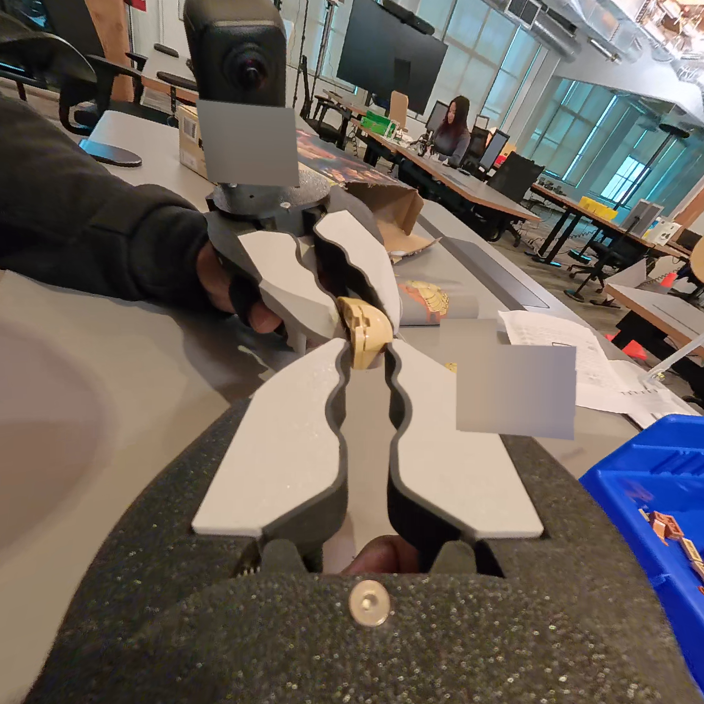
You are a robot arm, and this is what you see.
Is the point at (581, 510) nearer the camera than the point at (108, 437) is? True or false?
True
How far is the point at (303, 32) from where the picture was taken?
4.88 m
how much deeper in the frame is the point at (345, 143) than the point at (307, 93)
0.67 m
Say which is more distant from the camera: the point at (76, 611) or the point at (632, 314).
The point at (632, 314)
